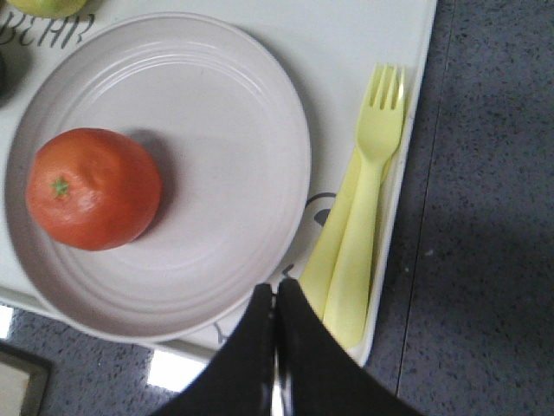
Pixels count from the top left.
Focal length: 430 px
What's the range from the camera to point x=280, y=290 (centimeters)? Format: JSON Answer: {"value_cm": 10.6}
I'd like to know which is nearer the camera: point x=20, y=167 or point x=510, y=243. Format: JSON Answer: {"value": "point x=510, y=243"}
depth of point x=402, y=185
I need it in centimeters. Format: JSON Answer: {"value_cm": 24.7}
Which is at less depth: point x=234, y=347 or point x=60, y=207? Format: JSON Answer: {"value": "point x=234, y=347"}
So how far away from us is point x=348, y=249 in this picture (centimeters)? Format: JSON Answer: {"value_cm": 23.4}
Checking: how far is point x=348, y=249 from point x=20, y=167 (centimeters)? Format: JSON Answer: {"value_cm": 21.9}
